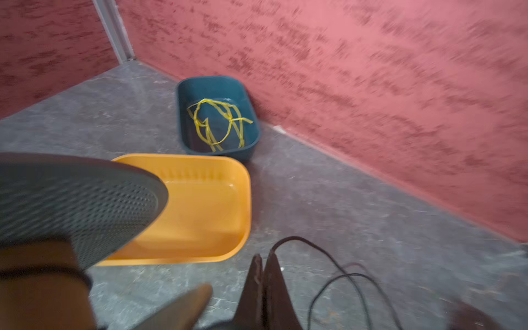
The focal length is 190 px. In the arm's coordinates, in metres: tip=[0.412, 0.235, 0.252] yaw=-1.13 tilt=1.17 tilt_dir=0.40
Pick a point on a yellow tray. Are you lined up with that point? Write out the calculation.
Yellow tray: at (198, 230)
Going straight down, the gripper lands at: (241, 306)
Offset right in the image ≈ -0.081 m
Offset up in the image ≈ 0.098 m
Image right, in the arm's axes = (cos(yaw), sin(yaw)) = (cos(-1.13), sin(-1.13)) = (0.427, -0.904)
Image up, in the arm's axes = (-sin(yaw), cos(yaw)) = (0.904, 0.427)
Move = offset right * image right + offset up * image up = -0.081 * (0.427, -0.904) + 0.098 * (0.904, 0.427) = (0.054, 0.115) m
Goal = tip + move = (0.412, 0.235) + (0.054, 0.115) = (0.466, 0.350) m
Distance to move = sqrt(0.054^2 + 0.115^2) = 0.127 m
Lined up (within 0.02 m)? 0.127 >= 0.02, so no
